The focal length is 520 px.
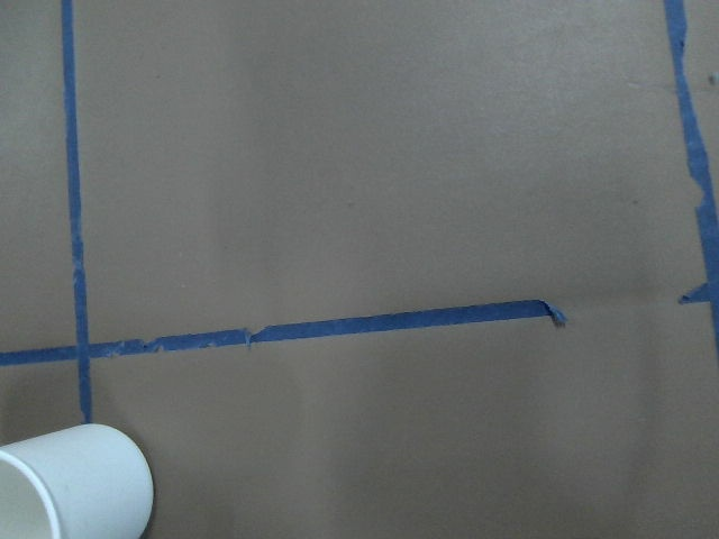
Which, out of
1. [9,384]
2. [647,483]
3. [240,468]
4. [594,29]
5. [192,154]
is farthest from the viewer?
[9,384]

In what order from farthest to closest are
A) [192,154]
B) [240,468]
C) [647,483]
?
[192,154] → [240,468] → [647,483]

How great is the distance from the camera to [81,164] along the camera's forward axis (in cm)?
37.2

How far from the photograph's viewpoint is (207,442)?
33.4 cm

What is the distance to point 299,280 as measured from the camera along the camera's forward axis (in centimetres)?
32.7

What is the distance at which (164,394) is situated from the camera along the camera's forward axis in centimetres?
34.4

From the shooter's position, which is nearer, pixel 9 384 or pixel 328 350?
pixel 328 350

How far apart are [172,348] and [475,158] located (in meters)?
0.229

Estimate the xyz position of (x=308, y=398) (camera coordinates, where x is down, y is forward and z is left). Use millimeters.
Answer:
(80, 321, 32)

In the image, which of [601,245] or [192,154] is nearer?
[601,245]

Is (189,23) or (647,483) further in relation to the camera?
(189,23)

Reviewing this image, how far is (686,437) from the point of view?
0.887ft

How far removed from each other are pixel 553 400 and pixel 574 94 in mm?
173

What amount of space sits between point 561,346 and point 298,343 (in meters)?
0.154

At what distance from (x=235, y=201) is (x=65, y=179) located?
13.6 centimetres

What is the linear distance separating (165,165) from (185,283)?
0.272 ft

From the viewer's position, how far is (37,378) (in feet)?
1.208

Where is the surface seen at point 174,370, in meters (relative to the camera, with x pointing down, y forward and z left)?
(0.068, 0.343, 0.123)

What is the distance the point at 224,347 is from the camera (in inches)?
13.23

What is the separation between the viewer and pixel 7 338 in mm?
376

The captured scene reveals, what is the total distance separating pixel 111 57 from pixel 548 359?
358 mm

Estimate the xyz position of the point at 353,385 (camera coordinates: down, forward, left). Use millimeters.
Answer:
(71, 314, 5)

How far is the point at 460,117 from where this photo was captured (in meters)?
0.310
